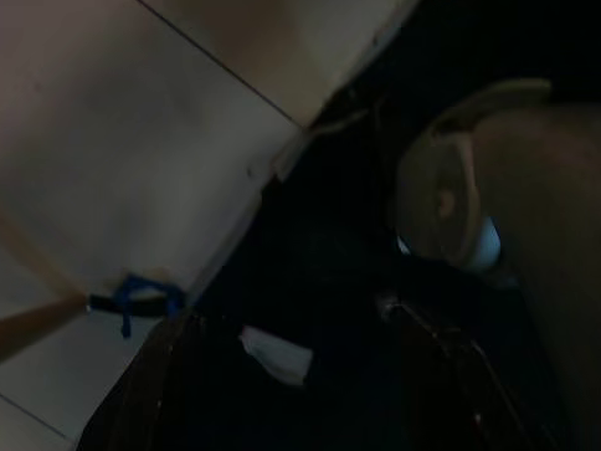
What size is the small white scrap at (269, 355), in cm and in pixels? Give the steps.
Actual size: about 7.6 cm
Opposite edges: (243, 345), (307, 370)
Size in pixels = sqrt((307 - 243)^2 + (370 - 345)^2) = 69 px
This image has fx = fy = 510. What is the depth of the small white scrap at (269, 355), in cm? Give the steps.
Depth = focal length * actual size / size in pixels = 510 * 7.6 / 69 = 56.2 cm
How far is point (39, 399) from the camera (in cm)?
59.3
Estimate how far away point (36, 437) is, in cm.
60.4
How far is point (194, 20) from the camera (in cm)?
51.0
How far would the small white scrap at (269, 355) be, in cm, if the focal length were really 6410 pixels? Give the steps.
Depth = focal length * actual size / size in pixels = 6410 * 7.6 / 69 = 706.0 cm
